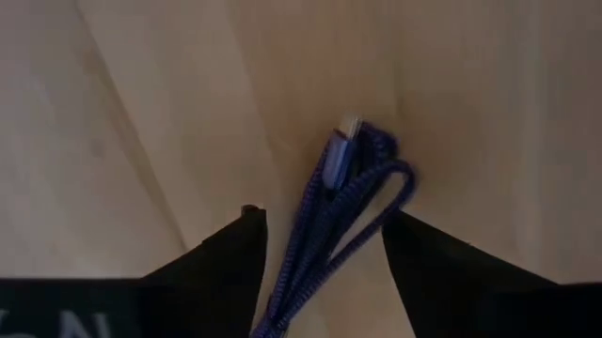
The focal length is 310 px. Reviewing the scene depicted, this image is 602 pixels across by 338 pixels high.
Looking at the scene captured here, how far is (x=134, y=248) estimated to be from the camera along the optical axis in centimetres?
13.2

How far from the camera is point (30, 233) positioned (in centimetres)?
13.1

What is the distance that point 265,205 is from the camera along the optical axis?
0.403 feet

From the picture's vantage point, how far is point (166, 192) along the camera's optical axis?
0.12 metres

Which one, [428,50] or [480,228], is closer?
[428,50]

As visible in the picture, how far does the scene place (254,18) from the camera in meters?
0.10

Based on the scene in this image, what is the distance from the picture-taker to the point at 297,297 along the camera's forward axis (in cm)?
12.7

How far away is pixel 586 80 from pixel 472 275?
89mm

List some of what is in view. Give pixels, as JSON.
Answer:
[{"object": "purple-blue USB-C cable", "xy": [350, 192]}]

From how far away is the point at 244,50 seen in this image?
3.99 inches

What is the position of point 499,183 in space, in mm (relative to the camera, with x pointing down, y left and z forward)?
(4, -76, 117)

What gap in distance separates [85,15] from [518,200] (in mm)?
170

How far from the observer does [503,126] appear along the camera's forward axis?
0.356ft

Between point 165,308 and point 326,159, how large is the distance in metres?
0.08

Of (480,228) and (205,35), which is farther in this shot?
(480,228)

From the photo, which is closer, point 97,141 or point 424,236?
point 424,236

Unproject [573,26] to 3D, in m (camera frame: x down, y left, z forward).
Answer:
(-0.046, -0.086, 0.096)
